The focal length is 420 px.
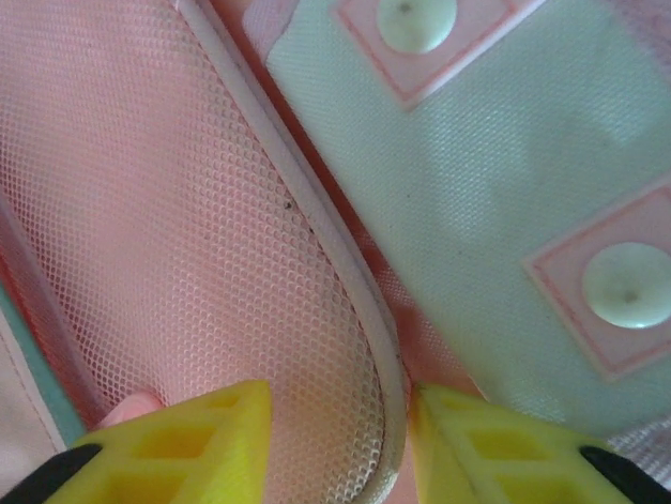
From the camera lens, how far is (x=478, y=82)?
0.238ft

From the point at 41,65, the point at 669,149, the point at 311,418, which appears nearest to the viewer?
the point at 669,149

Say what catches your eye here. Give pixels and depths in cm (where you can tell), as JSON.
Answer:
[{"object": "grey-white panel", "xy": [499, 176], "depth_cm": 7.4}, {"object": "pink mesh pocket", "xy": [189, 208]}]

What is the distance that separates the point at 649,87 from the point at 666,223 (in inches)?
0.85

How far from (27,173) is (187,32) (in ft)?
0.22

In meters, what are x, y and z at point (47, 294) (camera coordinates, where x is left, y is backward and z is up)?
(0.085, -0.123, -0.013)

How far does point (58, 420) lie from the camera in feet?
0.38

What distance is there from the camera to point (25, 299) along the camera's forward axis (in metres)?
0.12

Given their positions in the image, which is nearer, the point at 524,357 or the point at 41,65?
the point at 524,357

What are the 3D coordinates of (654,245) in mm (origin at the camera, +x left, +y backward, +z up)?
(-50, -66, 1)

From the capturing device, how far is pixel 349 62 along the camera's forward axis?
8.1cm

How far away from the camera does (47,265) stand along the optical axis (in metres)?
0.12

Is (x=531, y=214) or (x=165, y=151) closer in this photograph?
(x=531, y=214)

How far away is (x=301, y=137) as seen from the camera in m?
0.10

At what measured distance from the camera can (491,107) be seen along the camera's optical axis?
0.239ft

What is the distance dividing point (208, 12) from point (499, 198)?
0.08 m

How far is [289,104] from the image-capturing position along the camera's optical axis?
9.2 centimetres

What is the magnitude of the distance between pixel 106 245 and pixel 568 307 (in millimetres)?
110
